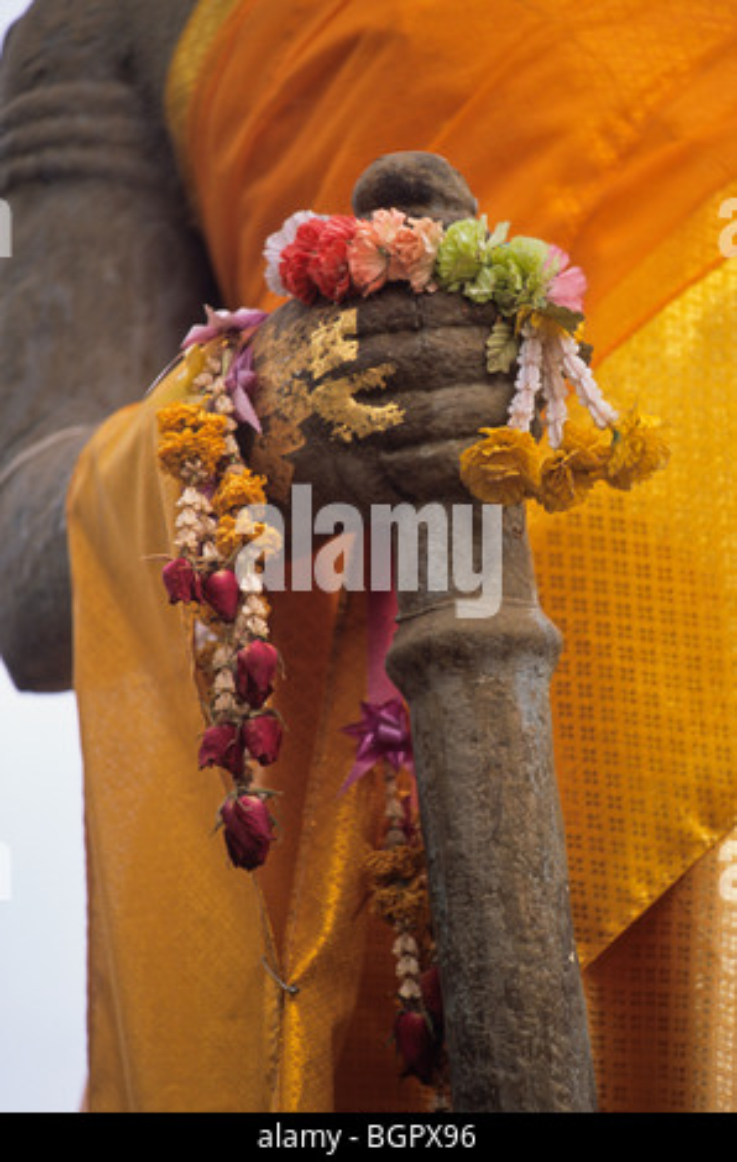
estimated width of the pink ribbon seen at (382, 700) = 3 centimeters
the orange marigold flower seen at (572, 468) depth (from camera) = 166 centimeters
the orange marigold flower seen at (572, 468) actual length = 6 centimeters
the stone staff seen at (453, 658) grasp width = 10 centimeters
